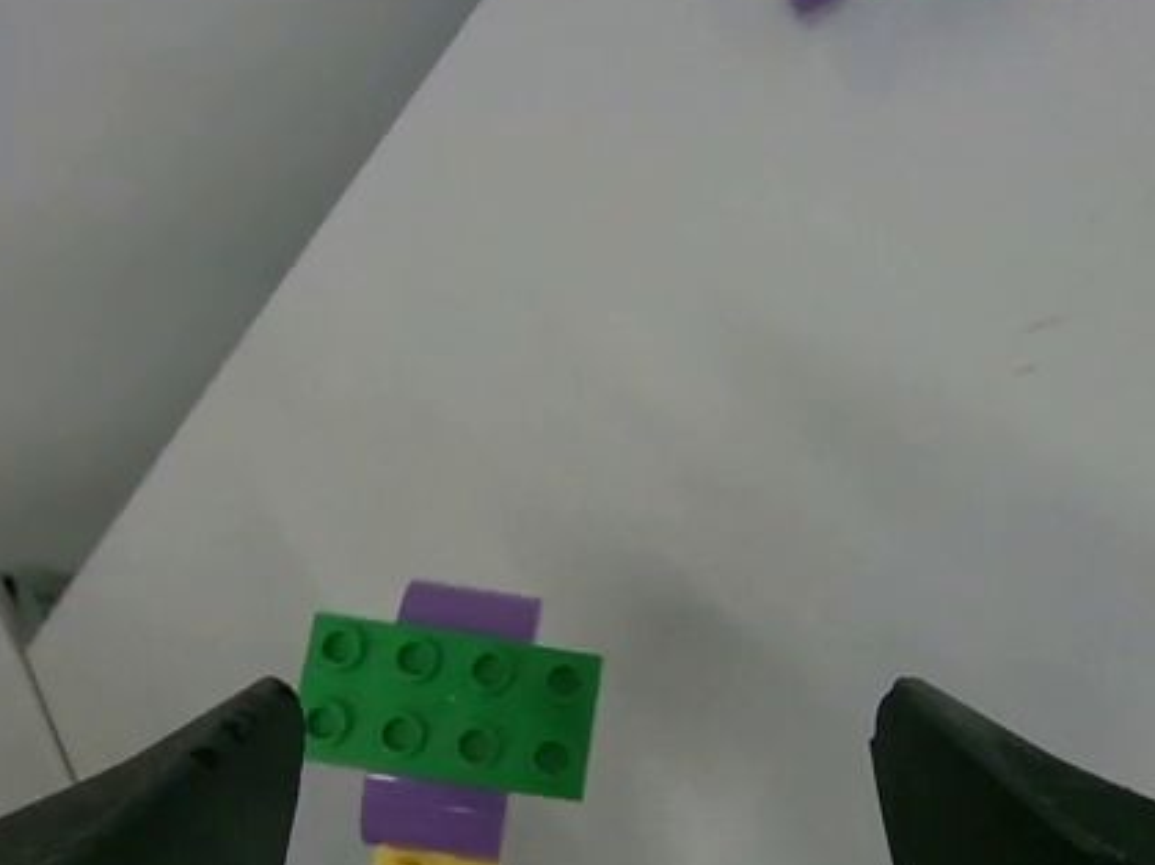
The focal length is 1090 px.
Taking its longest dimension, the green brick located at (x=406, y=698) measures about 6.2 cm.
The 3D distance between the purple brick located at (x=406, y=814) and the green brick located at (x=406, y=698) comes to 3.0 cm.
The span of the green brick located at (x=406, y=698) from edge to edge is 3.1 cm.
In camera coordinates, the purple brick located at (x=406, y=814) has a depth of 23.9 cm.
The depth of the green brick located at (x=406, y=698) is 22.7 cm.
